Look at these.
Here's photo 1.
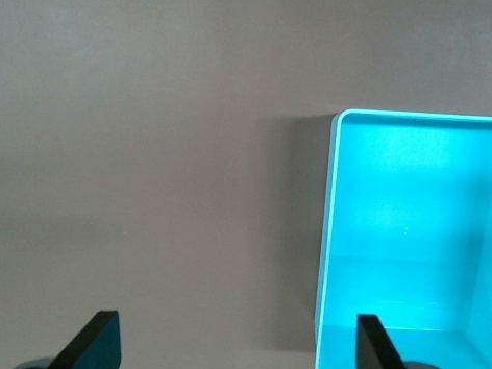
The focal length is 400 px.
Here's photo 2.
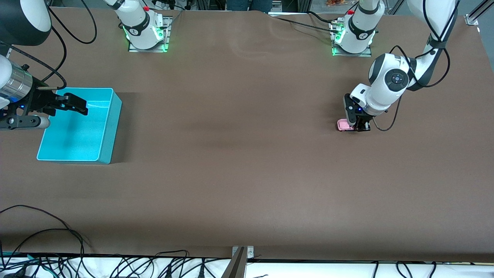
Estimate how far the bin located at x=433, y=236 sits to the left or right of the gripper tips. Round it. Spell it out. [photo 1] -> Right by twenty-three centimetres
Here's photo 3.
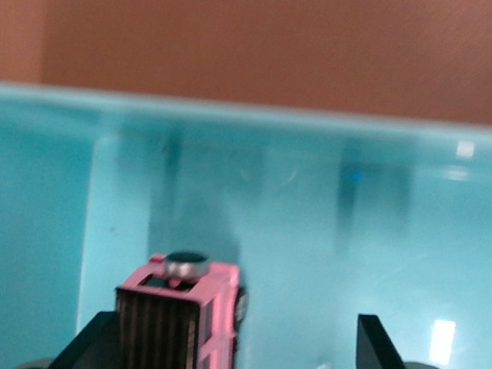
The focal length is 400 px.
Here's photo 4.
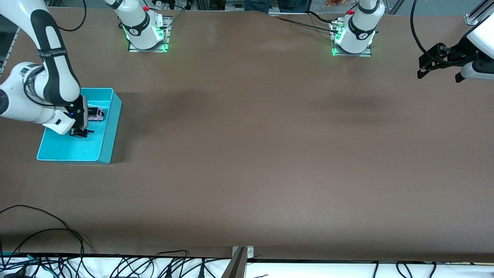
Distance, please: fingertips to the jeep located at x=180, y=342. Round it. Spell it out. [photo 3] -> Three centimetres
